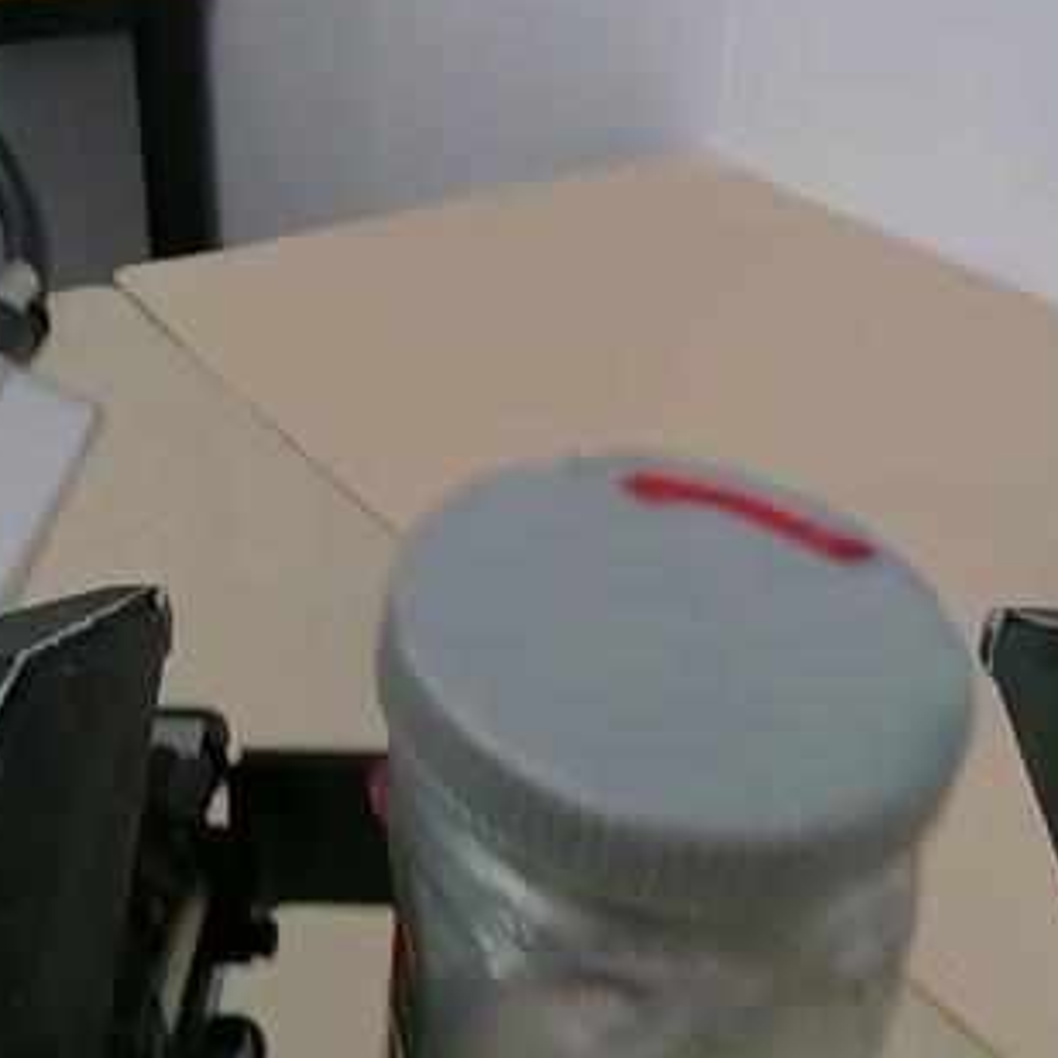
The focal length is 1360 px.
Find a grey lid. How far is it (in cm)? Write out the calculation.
Position in the image: (678, 685)
Endpoints: (390, 590), (951, 777)
Size in the image = √((951 - 390)² + (777 - 590)²) = 591 px
True size ≈ 3.8 cm
Distance = focal length · true size / size in the image = 1360 · 3.8 / 591 = 8.7 cm
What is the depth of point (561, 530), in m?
0.09
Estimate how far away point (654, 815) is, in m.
0.07
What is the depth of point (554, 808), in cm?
7.3
